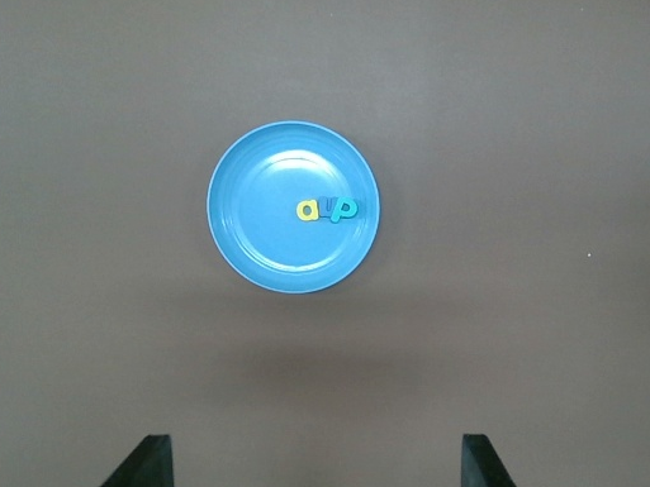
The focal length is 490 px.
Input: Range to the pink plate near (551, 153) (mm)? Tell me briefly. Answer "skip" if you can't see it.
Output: skip
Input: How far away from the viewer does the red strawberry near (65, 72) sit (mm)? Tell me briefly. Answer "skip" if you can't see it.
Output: skip
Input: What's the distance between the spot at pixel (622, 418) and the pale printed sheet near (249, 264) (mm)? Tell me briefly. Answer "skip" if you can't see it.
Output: skip
